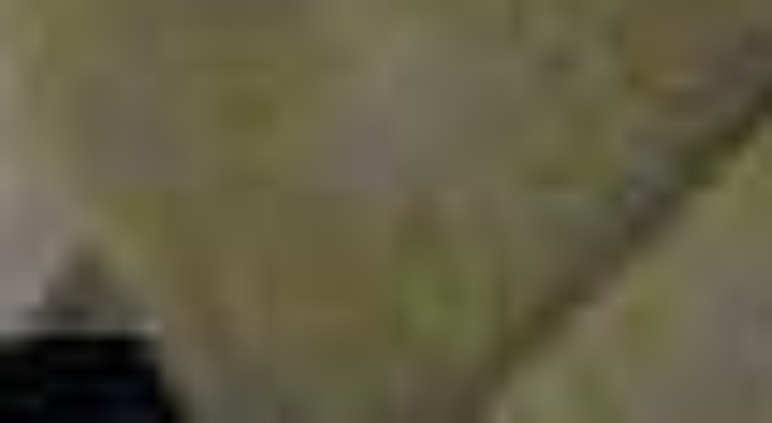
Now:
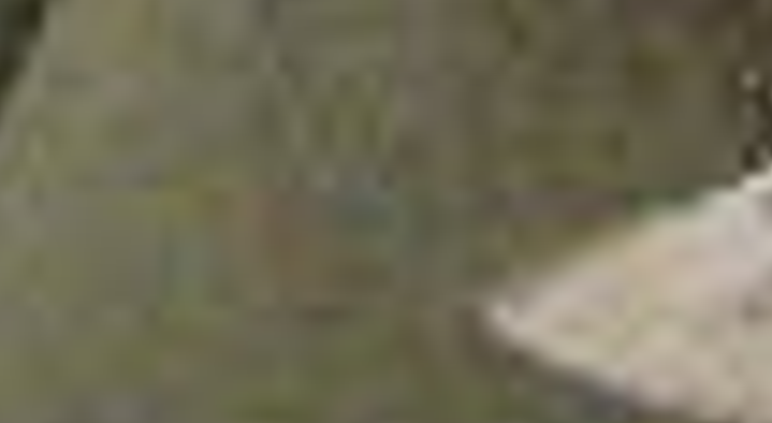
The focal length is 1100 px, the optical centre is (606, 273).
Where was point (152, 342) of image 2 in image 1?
out of view
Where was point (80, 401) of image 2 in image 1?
[741, 383]
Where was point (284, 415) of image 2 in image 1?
out of view
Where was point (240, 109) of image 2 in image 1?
out of view
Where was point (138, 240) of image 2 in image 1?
out of view
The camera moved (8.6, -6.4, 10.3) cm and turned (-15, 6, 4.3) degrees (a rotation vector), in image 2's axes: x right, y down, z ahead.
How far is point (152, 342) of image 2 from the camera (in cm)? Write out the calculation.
Match in image 1: out of view, so can't triangulate
Depth by eye ≈ 14.8 cm
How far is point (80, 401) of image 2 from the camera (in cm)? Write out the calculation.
Match in image 1: (741, 383)
Lens distortion: too large to triangulate
Depth by eye ≈ 16.0 cm
